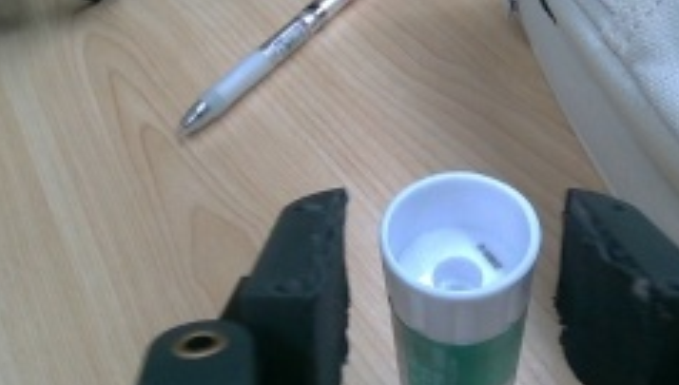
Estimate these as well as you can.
**How far apart are the glue stick seen at <457, 337> and the pen seen at <278, 44> in real space, point to point (mm)? Tell me briefly.**
Straight line: 218 millimetres.

**How far apart are the worktop seen at <15, 258> and the point at <620, 221> in real space, point to point (mm)? Tell me briefly.**
Straight line: 218 millimetres.

**How far apart are the point at <597, 337> and the point at <312, 186> in real space, point to point (mm)? Tell me briefly.**
Straight line: 165 millimetres.

**How far apart are the point at <671, 272> and the point at <158, 292> in real space, point to point (mm)? Tell me briefly.**
Straight line: 179 millimetres.

**How far apart are the point at <412, 29> and the point at <318, 15> in real space, point to point (mm)? Tell me briefly.**
Straight line: 46 millimetres.

**What distance is the point at <318, 15> from the camera at (mm)? Tell me briefly.**
304 millimetres.

**How far does the pen seen at <278, 44> lie from the point of view of this shot (mm)? Tell me briefly.**
Around 289 millimetres.

**Camera distance of the glue stick seen at <457, 337> (mm)? Answer in a sentence.**
It's about 97 millimetres away.

